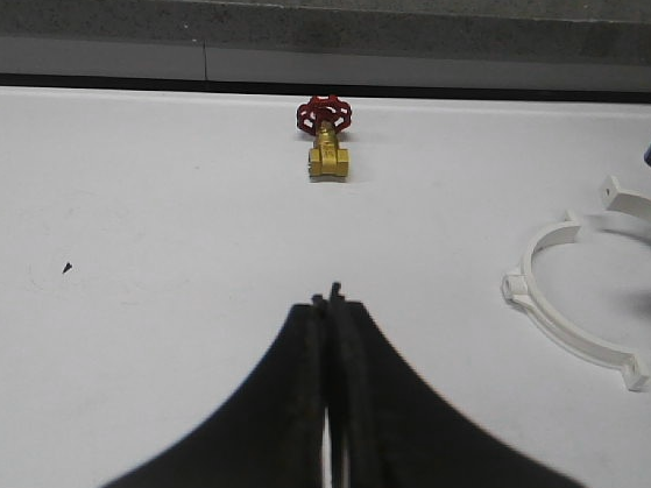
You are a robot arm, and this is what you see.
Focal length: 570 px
[request] From the camera, how far is the point at (263, 446)? Report lengths in centimetres. Use a full sentence.
[reply] From the look of it, the point at (263, 446) is 7.0 centimeters from the camera.
[request] The point at (625, 425) closer than the point at (198, 162)? (Y/N)
[reply] Y
[request] Work out whether the point at (63, 73) or the point at (560, 395) is the more distant one. Use a full sentence.
[reply] When the point at (63, 73) and the point at (560, 395) are compared by camera distance, the farther is the point at (63, 73).
[request] From where this photo was taken, how far away is the point at (459, 218)? Report lengths in centimetres. Use a full sentence.
[reply] From the lens, the point at (459, 218) is about 48.4 centimeters away.
[request] Give the 3D distance separating the point at (263, 446) and the point at (459, 218). Report lengths in centimetres. Use a full sentence.
[reply] Measured in 3D, the distance from the point at (263, 446) to the point at (459, 218) is 43.4 centimeters.
